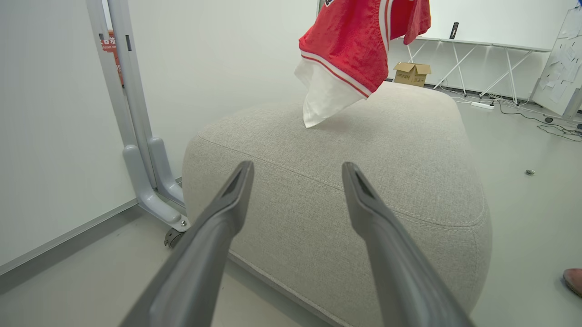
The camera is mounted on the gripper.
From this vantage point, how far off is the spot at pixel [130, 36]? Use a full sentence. The distance from the camera to the spot at pixel [130, 36] is 50.1 centimeters.
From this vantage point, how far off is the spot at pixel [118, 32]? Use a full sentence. The distance from the camera to the spot at pixel [118, 32] is 48.0 centimeters.
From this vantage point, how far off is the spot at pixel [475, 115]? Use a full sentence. The distance from the camera to the spot at pixel [475, 115] is 202.7 centimeters.
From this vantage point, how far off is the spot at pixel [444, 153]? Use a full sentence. The distance from the camera to the spot at pixel [444, 153] is 37.1 centimeters.
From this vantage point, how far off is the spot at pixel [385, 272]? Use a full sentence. The distance from the camera to the spot at pixel [385, 272] is 6.2 centimeters.
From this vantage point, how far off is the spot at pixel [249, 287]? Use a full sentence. The distance from the camera to the spot at pixel [249, 287] is 49.4 centimeters.
